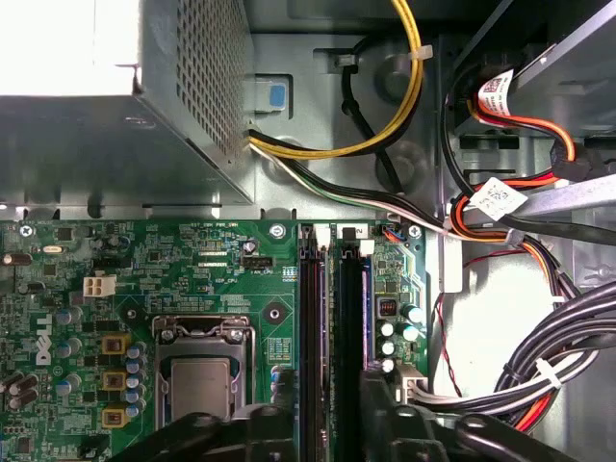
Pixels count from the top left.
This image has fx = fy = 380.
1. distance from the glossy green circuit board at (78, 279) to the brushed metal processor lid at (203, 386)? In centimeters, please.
8.7 centimeters
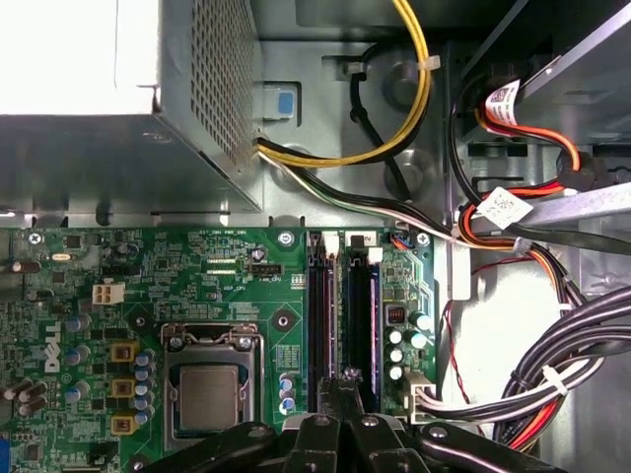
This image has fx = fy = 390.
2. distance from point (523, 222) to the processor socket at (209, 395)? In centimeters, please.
16.5 centimeters
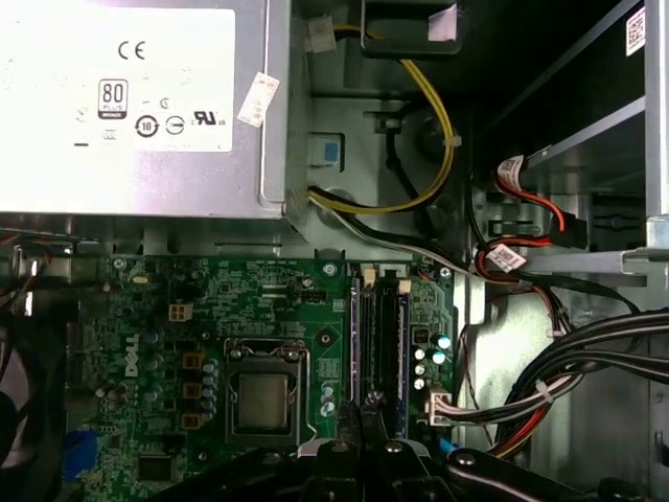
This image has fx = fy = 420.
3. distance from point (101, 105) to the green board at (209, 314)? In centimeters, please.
16.1 centimeters
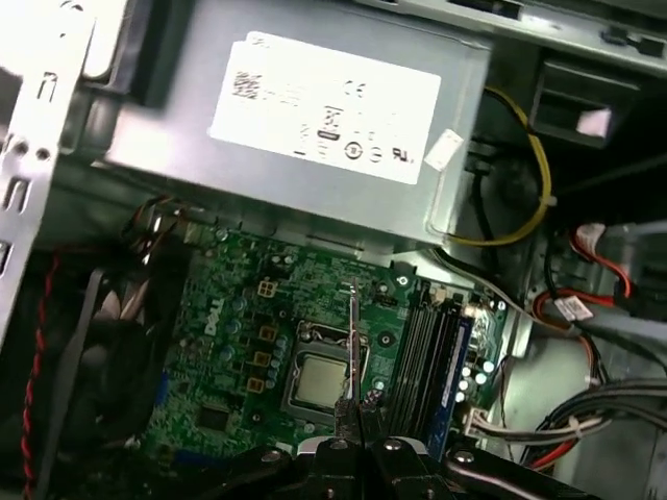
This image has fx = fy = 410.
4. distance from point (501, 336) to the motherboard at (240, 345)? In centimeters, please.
18.6 centimeters
